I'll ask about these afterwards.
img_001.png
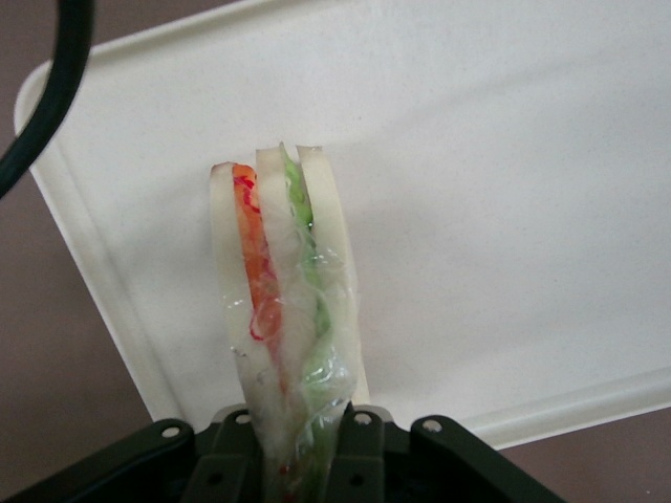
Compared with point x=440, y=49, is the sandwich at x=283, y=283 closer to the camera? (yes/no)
Yes

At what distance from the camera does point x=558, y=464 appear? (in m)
0.264

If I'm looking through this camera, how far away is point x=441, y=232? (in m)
0.217

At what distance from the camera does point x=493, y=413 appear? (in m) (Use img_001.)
0.250

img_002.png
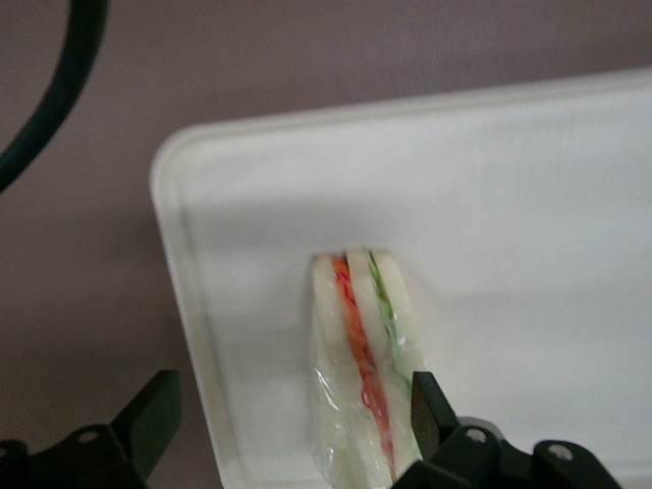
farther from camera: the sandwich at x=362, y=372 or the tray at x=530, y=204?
tray

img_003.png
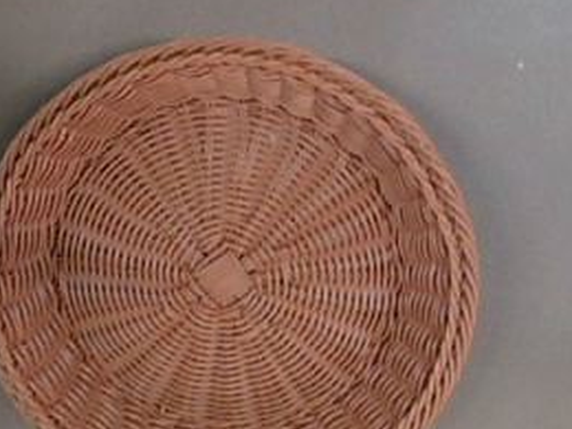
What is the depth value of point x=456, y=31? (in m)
0.512

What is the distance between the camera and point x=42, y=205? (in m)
0.510

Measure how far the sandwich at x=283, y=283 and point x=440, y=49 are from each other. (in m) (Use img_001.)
0.139

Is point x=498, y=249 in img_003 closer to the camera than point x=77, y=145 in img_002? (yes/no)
No

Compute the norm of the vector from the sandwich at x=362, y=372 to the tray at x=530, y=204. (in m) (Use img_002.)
0.132

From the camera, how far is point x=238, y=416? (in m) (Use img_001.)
0.120

